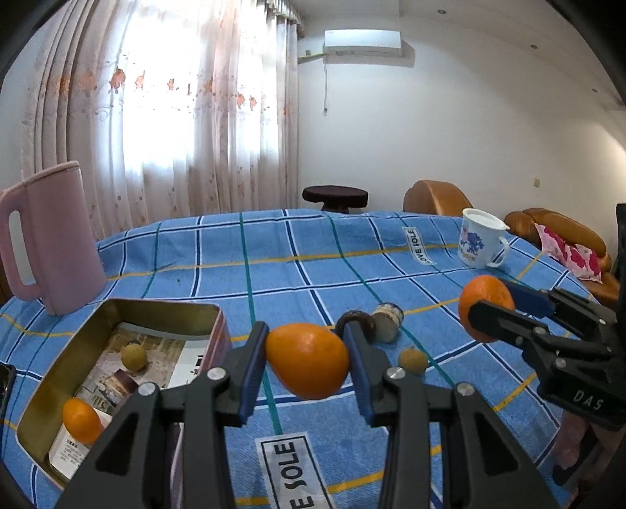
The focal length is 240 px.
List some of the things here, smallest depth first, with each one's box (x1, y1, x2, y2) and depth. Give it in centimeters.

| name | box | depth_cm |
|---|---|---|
| small yellowish-brown fruit | [121, 343, 148, 372] | 16.5 |
| small yellowish-brown fruit | [398, 348, 428, 376] | 18.0 |
| white floral mug | [457, 208, 510, 269] | 35.1 |
| brown leather chair | [403, 180, 472, 217] | 137.7 |
| dark round stool | [302, 185, 368, 213] | 198.9 |

